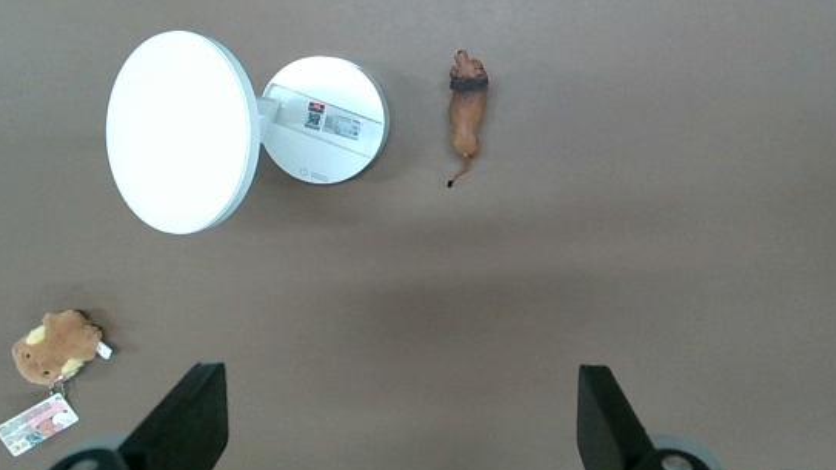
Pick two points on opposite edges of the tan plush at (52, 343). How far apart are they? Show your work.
Real size ≈ 5.9 cm
Edges: (37, 327), (78, 370)
Apparent size = sqrt((78 - 37)^2 + (370 - 327)^2) = 59 px
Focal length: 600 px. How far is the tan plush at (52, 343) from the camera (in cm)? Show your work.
Distance from the camera = focal length * real size / apparent size = 600 * 5.9 / 59 = 60.0 cm
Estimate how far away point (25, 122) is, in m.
0.593
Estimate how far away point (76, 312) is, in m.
0.604
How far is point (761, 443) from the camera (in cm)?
59.8
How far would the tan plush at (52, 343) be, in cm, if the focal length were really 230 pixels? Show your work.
Distance from the camera = focal length * real size / apparent size = 230 * 5.9 / 59 = 23.0 cm
